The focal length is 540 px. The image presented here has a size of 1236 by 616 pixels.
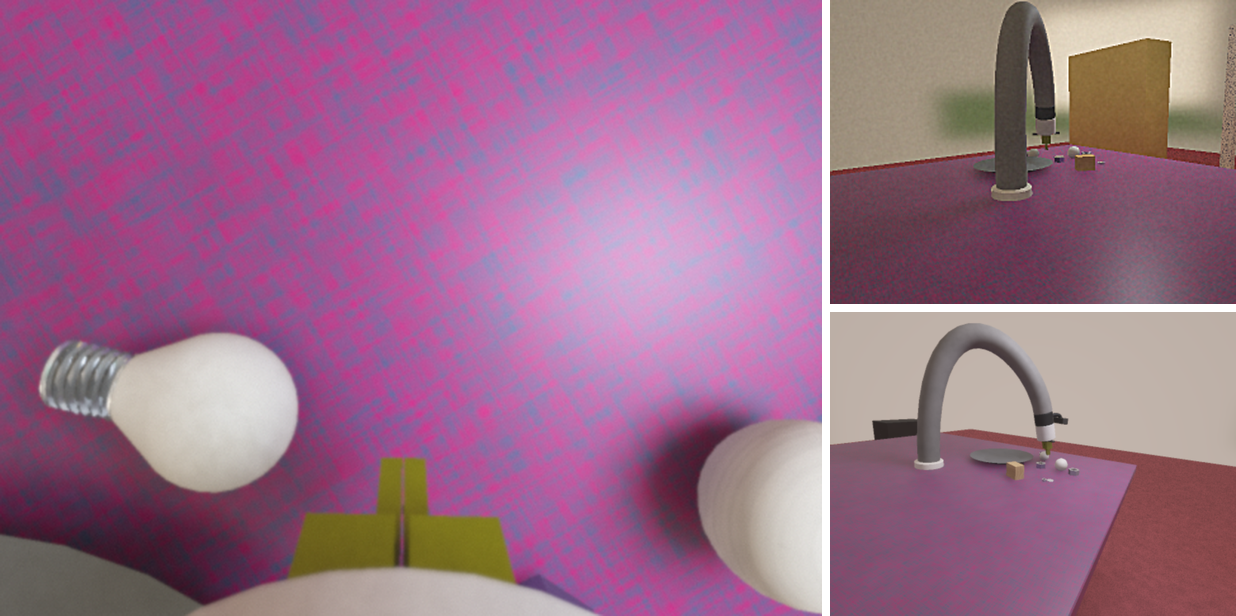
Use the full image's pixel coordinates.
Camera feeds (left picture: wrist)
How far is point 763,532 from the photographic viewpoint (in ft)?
0.39

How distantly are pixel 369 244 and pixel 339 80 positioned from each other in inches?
1.77

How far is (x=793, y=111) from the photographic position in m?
0.15

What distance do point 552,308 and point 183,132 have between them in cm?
11.1

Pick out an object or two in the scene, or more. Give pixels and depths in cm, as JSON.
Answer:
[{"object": "bulb", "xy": [183, 404], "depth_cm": 11.3}, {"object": "ball", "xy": [795, 513], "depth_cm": 11.7}]

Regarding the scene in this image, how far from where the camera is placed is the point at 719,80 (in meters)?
0.15

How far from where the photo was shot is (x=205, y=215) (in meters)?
0.15

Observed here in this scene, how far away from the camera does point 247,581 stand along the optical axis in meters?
0.15

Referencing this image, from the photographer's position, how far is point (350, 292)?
14.9cm

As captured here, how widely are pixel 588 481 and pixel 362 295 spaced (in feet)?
0.27

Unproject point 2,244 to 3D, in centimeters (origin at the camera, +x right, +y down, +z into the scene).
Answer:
(-11.1, -1.7, 14.6)

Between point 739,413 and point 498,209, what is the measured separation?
0.290 feet

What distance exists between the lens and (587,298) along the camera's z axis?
151 millimetres

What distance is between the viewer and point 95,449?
0.15 m

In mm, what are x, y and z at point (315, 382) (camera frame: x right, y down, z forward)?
(-26, 21, 150)
